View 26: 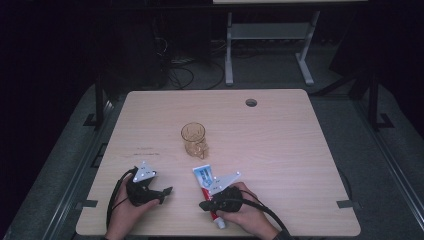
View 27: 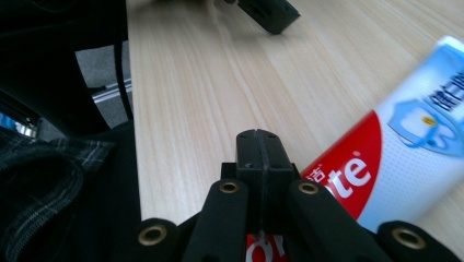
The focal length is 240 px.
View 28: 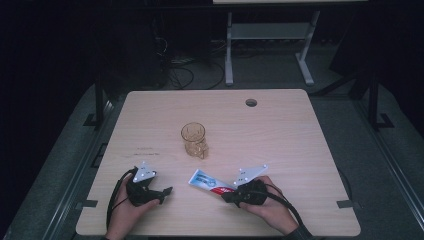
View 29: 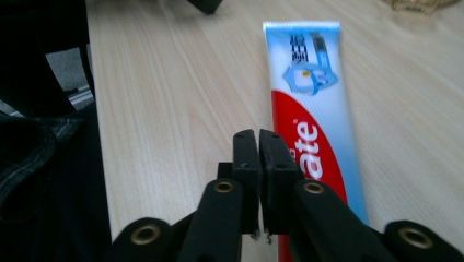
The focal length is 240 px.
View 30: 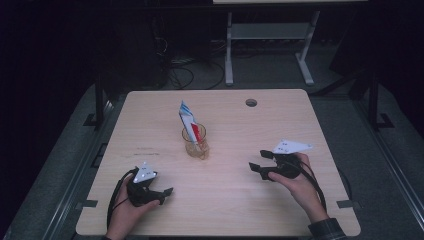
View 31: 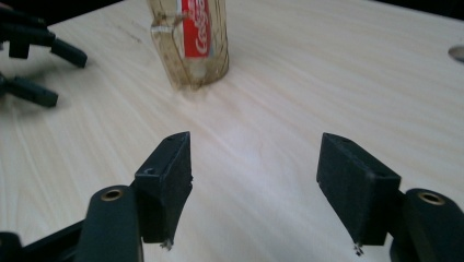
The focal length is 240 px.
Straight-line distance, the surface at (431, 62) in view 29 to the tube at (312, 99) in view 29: 10.1cm.
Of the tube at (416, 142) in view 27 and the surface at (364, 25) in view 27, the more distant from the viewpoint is the surface at (364, 25) in view 27.
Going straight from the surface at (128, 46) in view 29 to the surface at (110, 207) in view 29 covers 15.3cm.
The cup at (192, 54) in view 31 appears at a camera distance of 24.1cm.
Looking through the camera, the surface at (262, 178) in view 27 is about 7.6cm away.
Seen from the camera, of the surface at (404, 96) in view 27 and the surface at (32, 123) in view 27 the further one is the surface at (32, 123) in view 27.
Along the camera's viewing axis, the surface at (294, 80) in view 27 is 16.1cm out.
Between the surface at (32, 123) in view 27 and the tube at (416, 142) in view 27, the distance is 141.4cm.
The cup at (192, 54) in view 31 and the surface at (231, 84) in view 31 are 5.8cm apart.
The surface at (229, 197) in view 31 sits 18.5cm from the camera.
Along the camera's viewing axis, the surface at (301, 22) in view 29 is 20.2cm out.
